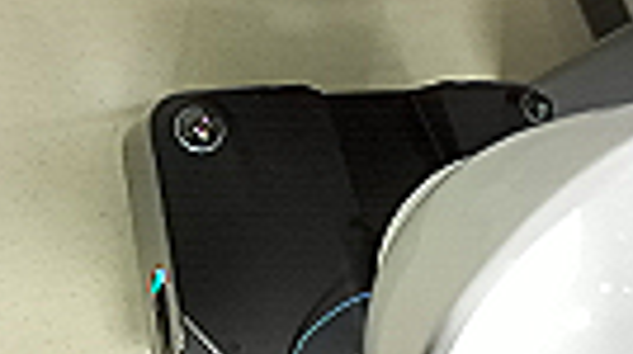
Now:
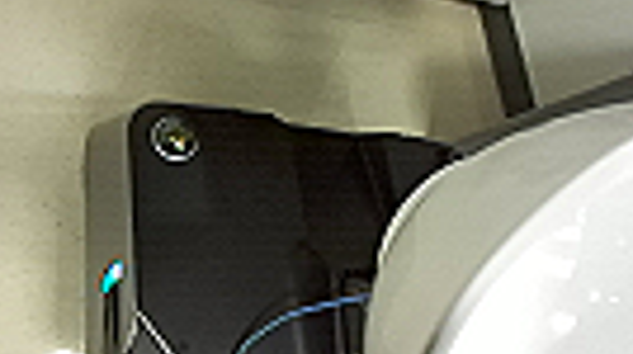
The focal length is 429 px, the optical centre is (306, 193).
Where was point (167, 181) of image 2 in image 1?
[197, 175]
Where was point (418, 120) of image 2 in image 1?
[485, 61]
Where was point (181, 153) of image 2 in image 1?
[207, 143]
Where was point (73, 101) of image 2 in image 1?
[114, 108]
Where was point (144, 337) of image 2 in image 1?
[192, 342]
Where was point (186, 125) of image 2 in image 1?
[210, 112]
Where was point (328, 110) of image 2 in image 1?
[378, 69]
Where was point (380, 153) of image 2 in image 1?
[437, 105]
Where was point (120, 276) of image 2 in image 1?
[164, 283]
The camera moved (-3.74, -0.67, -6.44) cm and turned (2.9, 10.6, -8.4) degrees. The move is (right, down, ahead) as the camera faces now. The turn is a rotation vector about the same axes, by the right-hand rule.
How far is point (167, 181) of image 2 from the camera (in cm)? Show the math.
Same point in image 1: (197, 175)
Lens distortion: small
With the camera's turn undone = (197, 175) rotated by (-2.9, -10.6, 8.4) degrees = (110, 173)
Shift in x = 110 − 167 = -57 px
Pixels from centre = 110 − 306 = -196 px
Depth = (focal length × move right − pixels from centre × move ahead) / shift = (429 × (-3.74) − (-196) × (-6.44)) / (-57) = (-1604.46 − 1262.24) / (-57) = -2866.7 / (-57) = 50.3 cm
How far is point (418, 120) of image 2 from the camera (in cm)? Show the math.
Same point in image 1: (485, 61)
Lens distortion: small
With the camera's turn undone = (485, 61) rotated by (-2.9, -10.6, 8.4) degrees = (410, 111)
Shift in y = 111 − 120 = -9 px, too small to triangulate
Depth by eye ≈ 123.7 cm
